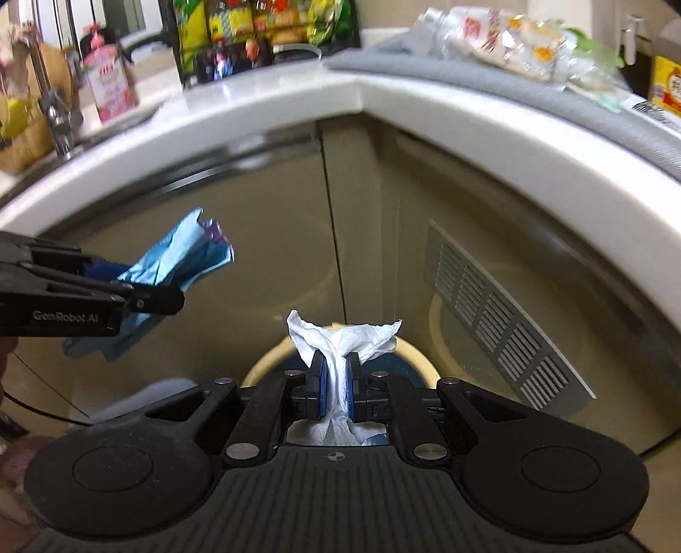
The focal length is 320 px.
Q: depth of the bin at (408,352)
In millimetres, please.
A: about 430 mm
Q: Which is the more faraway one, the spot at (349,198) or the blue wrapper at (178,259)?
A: the spot at (349,198)
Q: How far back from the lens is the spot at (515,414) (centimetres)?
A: about 6.8 cm
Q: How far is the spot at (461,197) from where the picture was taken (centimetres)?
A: about 25.1 cm
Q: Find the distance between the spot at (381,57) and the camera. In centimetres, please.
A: about 29.2 cm
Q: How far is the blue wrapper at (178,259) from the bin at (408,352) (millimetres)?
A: about 336 mm
